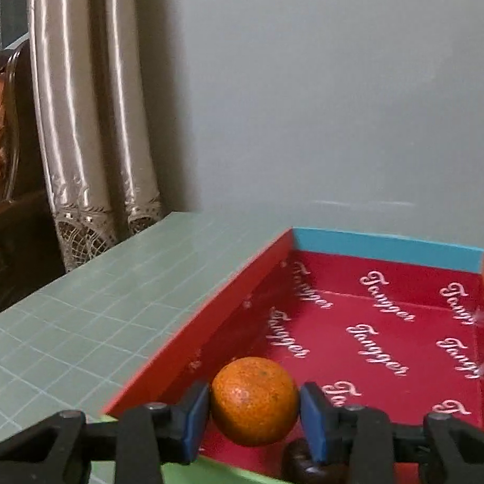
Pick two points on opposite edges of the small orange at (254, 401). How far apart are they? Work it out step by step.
Physical size ~ 3.2 cm
Opposite edges: (254, 446), (256, 357)
Size in the image = sqrt((256 - 254)**2 + (446 - 357)**2) = 89 px
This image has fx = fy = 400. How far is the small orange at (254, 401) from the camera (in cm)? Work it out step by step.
Distance from the camera = focal length * physical size / size in the image = 400 * 3.2 / 89 = 14.4 cm
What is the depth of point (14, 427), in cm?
21.0
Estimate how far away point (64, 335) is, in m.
0.310
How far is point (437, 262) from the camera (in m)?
0.289
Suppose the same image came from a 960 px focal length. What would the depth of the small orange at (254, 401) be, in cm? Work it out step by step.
Distance from the camera = focal length * physical size / size in the image = 960 * 3.2 / 89 = 34.5 cm
